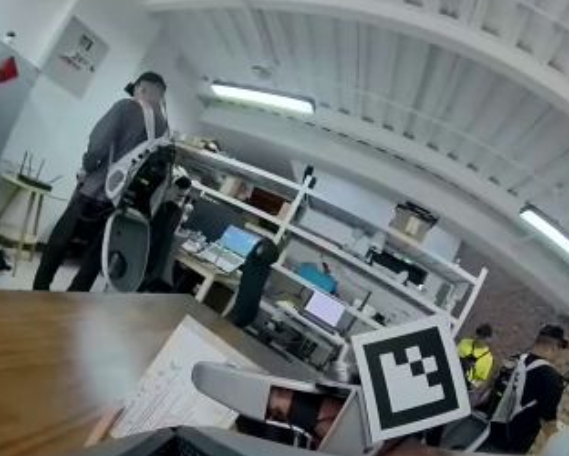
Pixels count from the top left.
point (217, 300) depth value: 2.71 m
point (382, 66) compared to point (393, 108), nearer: point (382, 66)
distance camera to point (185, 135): 3.48 m
